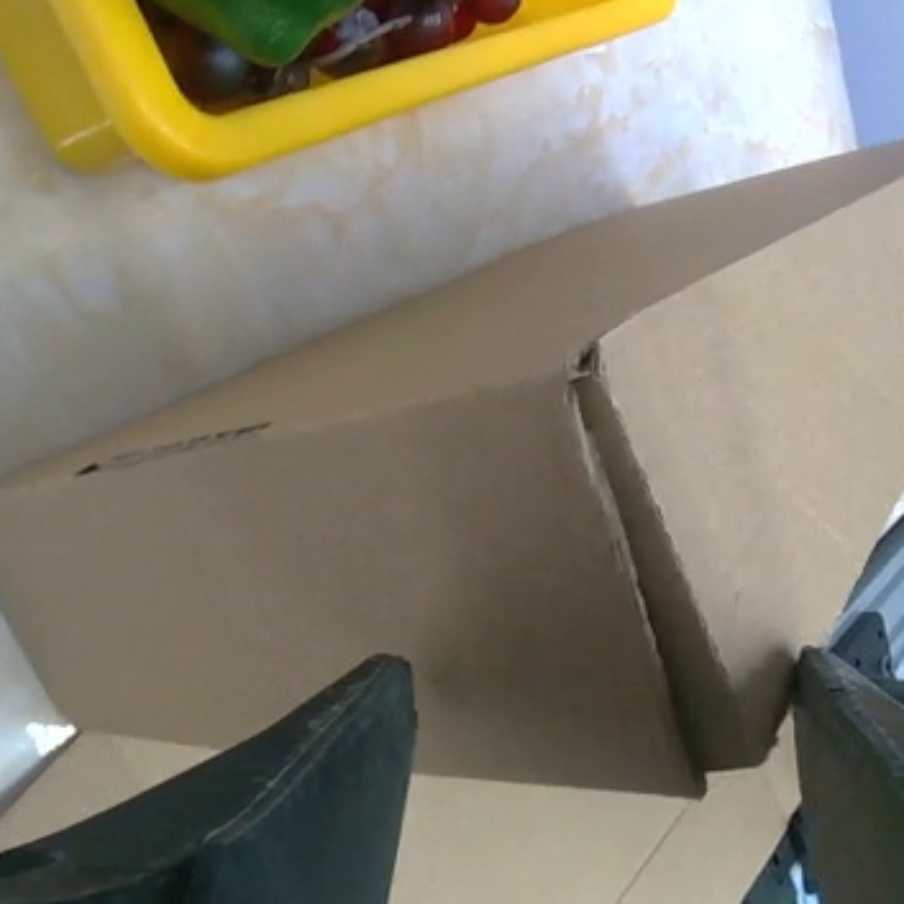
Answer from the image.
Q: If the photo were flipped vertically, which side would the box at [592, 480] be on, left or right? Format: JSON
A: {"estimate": "right"}
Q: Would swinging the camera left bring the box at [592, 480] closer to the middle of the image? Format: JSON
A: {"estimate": "no"}
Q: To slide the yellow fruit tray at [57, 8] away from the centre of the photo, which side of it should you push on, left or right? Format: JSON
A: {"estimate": "right"}
